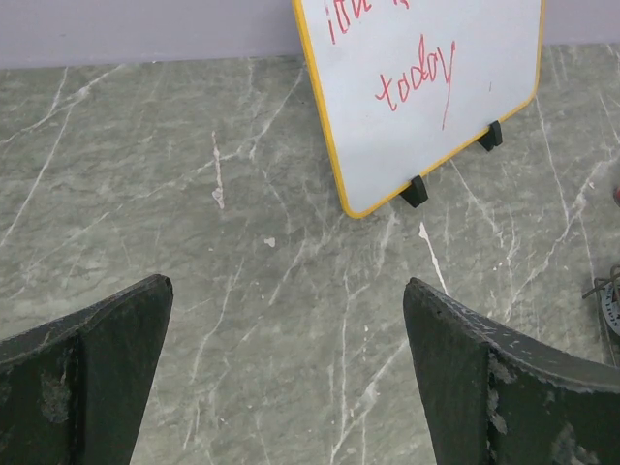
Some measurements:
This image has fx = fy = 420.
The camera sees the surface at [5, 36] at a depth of 46.1 centimeters.
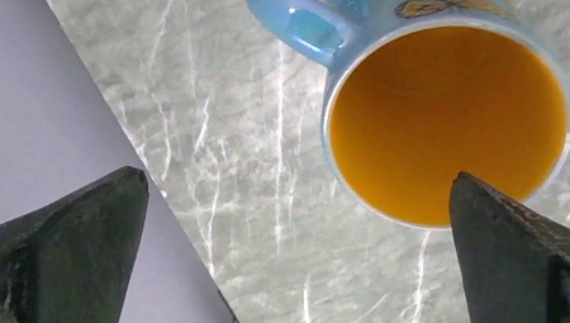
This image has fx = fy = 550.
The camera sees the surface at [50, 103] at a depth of 31.1 centimeters.
